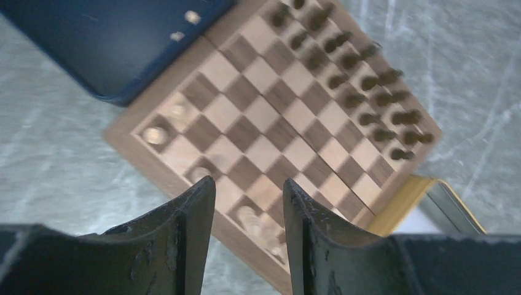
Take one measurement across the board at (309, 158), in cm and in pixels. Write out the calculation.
Physical span ≈ 28.4 cm
Edge pixels: (196, 44), (371, 220)
Span in pixels = √((371 - 196)² + (220 - 44)²) = 248 px
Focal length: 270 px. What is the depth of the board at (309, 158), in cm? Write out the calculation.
Distance from the camera = focal length × physical span / span in pixels = 270 × 28.4 / 248 = 30.9 cm
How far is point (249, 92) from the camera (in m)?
0.28
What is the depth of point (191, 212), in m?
0.11
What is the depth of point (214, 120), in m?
0.28
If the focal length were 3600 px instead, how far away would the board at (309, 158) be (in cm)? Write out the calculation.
Distance from the camera = focal length × physical span / span in pixels = 3600 × 28.4 / 248 = 412.3 cm
